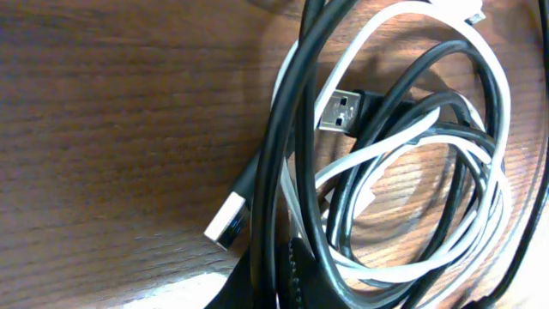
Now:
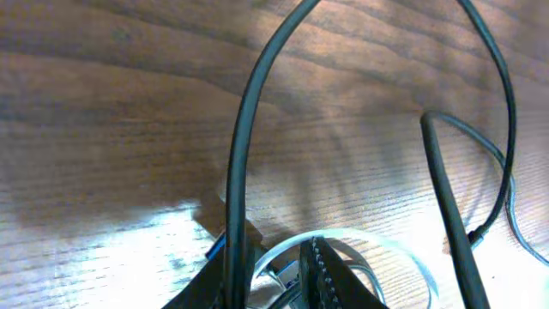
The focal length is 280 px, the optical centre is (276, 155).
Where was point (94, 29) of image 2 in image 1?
out of view
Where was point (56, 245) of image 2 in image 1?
[25, 218]
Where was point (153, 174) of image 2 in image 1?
[152, 122]
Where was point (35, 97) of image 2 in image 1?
out of view
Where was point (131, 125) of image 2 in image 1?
[116, 48]
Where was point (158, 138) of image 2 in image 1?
[156, 69]
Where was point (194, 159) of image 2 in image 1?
[208, 101]
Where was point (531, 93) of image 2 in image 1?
out of view
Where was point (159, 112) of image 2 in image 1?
[154, 30]
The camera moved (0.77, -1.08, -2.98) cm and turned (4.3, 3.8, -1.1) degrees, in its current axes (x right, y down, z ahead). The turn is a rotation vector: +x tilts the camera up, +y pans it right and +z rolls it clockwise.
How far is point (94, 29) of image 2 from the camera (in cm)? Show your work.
Match in image 1: out of view, so can't triangulate
Depth ≈ 8.2 cm
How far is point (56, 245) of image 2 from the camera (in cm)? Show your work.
Match in image 1: (25, 218)
Lens distortion: small
With the camera's turn undone = (25, 218) rotated by (-4.3, -3.8, 1.1) degrees = (-18, 240)
Parallax in x = -18 − 56 = -74 px
Pixels from centre = -18 − 276 = -294 px
Depth = (focal length × move right − pixels from centre × move ahead) / parallax = (280 × 0.77 − (-294) × (-2.98)) / (-74) = (215.6 − 876.12) / (-74) = -660.52 / (-74) = 8.9 cm
